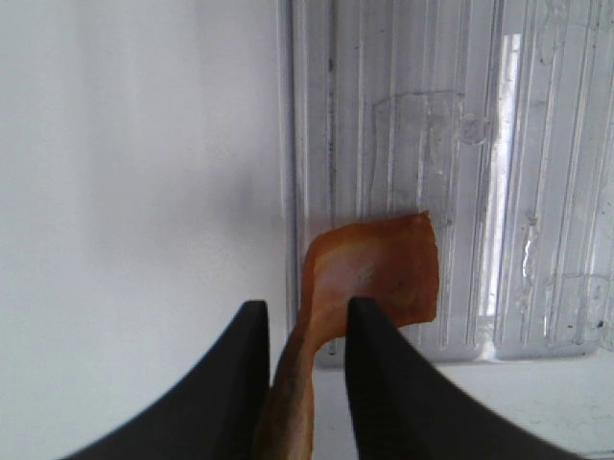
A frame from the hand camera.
From where the picture was taken, the strip near (369, 273) is about 17.3 centimetres away.
Point (507, 313) is at a depth of 18.6 centimetres.
When point (461, 322) and point (221, 358) are compared by distance to the camera, the closer is point (221, 358).
Between point (221, 358) and the strip near (369, 273), the distance is 9.4 centimetres.
Subtracting the depth of point (247, 159) from that of point (539, 433) gives 3.7 centimetres.
The z-distance from the camera to point (329, 292) is 17.1 centimetres.
The range from the camera to point (411, 240) is 17.3 centimetres.
